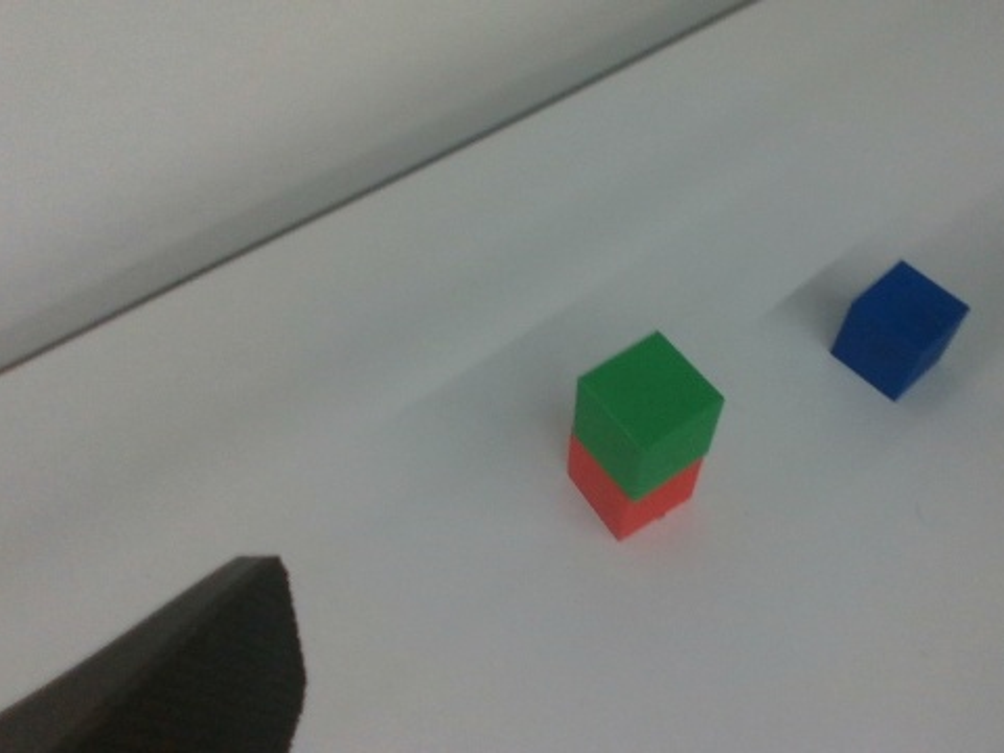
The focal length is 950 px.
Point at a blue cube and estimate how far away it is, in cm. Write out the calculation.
Location: (902, 321)
Edges: (862, 375), (931, 283)
Size in the image = √((931 − 862)² + (375 − 283)²) = 115 px
True size ≈ 6.7 cm
Distance = focal length × true size ÷ size in the image = 950 × 6.7 ÷ 115 = 55.3 cm
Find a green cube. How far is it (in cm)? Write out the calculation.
Location: (647, 400)
Edges: (595, 455), (696, 371)
Size in the image = √((696 − 595)² + (455 − 371)²) = 131 px
True size ≈ 6.5 cm
Distance = focal length × true size ÷ size in the image = 950 × 6.5 ÷ 131 = 47.1 cm
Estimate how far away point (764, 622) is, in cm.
48.4
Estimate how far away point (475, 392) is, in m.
0.552
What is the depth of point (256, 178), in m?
0.680
